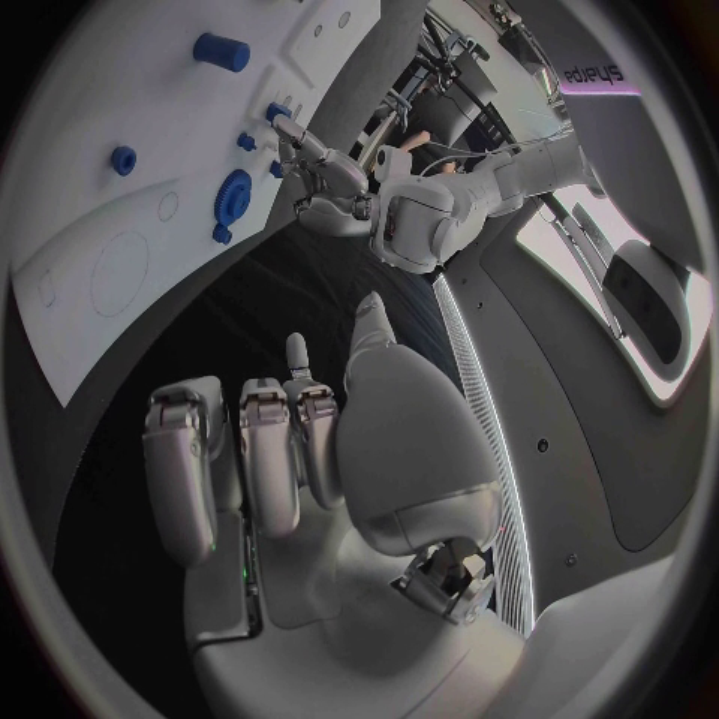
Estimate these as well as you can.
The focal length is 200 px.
Camera-wise, the spot at pixel (493, 261) or the spot at pixel (508, 412), which is closer? Answer in a sentence.
Between the spot at pixel (493, 261) and the spot at pixel (508, 412), the lens is nearest to the spot at pixel (508, 412).
Please determine how far apart the spot at pixel (313, 276) and the spot at pixel (309, 241) are. (Unit: cm) Answer in a sentence.
The estimated distance from the spot at pixel (309, 241) to the spot at pixel (313, 276) is 29 centimeters.
depth from camera for the spot at pixel (309, 241)
(Unit: cm) Answer in a sentence.
Relative to the camera, the spot at pixel (309, 241) sits at a depth of 121 centimeters.
How much distance separates the camera from the spot at pixel (403, 304) (cm)? Answer in a sentence.
In camera coordinates, the spot at pixel (403, 304) has a depth of 179 centimeters.
Camera distance of the spot at pixel (313, 276) (cm)? Answer in a sentence.
The camera sees the spot at pixel (313, 276) at a depth of 107 centimeters.
